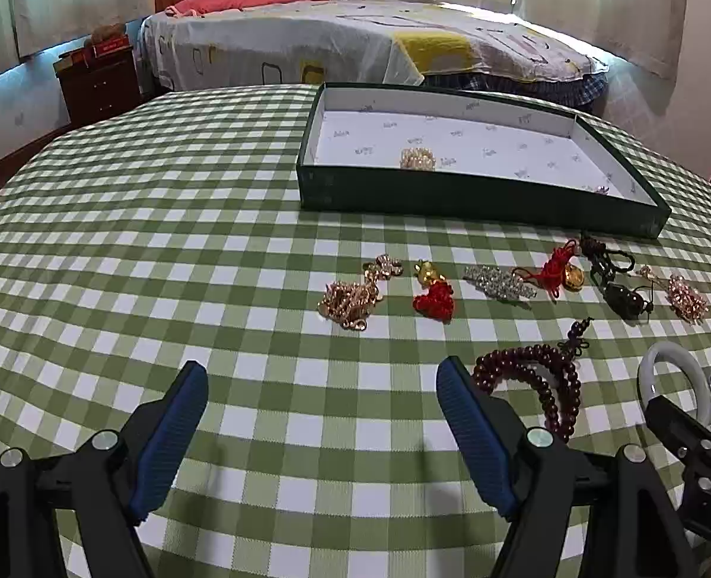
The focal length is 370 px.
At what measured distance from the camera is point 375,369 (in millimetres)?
165

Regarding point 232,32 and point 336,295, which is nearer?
point 336,295

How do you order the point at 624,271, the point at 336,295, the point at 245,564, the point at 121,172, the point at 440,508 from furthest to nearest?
the point at 121,172, the point at 624,271, the point at 336,295, the point at 440,508, the point at 245,564

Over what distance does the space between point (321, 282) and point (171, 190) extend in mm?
162

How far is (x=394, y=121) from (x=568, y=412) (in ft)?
1.069

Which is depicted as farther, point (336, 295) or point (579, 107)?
point (579, 107)

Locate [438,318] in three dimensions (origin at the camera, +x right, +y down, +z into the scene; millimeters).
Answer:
(44, 16, 188)

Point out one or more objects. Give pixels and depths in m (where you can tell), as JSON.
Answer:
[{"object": "dark green tray", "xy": [473, 199], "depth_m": 0.236}, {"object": "gold chain", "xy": [354, 297]}, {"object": "red knot charm", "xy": [433, 297], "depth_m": 0.186}, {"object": "rhinestone clip", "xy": [500, 282], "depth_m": 0.201}, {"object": "dark bead bracelet", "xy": [544, 377]}, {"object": "table", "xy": [141, 241], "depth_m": 0.218}]

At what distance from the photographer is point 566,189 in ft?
0.731

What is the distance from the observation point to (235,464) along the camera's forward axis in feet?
0.425

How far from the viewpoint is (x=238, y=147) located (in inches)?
12.47

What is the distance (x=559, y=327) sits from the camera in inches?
7.28

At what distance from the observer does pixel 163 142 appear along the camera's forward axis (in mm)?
330

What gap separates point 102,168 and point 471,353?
37.3 cm

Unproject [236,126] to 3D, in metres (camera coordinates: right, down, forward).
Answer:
(-0.128, -0.178, 0.354)

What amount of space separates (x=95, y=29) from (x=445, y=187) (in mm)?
2308

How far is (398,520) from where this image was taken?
11.8 centimetres

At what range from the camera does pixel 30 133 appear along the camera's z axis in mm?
1427
